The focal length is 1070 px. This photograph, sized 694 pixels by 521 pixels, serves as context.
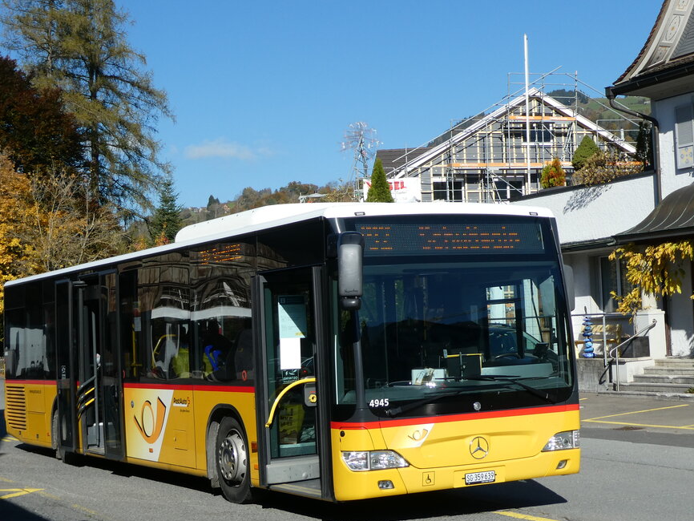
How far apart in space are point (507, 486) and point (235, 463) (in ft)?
10.4

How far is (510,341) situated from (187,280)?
4.12 metres

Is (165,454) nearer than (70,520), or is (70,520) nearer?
(70,520)

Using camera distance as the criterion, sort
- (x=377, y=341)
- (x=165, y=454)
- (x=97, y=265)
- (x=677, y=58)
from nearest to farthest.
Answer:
(x=377, y=341) < (x=165, y=454) < (x=97, y=265) < (x=677, y=58)

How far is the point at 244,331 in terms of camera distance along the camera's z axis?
35.3 feet

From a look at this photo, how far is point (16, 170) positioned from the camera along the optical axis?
54.2 metres

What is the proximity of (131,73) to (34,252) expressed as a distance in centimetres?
1161

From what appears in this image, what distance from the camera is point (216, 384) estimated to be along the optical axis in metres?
11.3

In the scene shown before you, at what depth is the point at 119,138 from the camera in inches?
2190

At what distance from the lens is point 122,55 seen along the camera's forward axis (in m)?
55.5

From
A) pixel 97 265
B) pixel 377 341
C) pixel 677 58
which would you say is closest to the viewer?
pixel 377 341

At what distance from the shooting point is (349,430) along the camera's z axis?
9096mm

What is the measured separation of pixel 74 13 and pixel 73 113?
16.9 feet

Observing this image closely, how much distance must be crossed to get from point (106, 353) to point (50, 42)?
145ft

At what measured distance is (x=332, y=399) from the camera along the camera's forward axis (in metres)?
9.26

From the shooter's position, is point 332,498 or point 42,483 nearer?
point 332,498

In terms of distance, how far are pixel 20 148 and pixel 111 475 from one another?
41996mm

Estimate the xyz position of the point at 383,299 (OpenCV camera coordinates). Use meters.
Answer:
(0.32, 0.34, 9.35)

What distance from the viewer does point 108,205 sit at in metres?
55.5

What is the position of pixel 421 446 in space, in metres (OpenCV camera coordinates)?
(0.64, 1.61, 9.22)

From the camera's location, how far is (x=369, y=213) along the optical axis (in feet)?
31.5

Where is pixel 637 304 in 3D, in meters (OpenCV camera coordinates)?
(7.45, 1.12, 27.26)

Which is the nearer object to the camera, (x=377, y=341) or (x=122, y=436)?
(x=377, y=341)
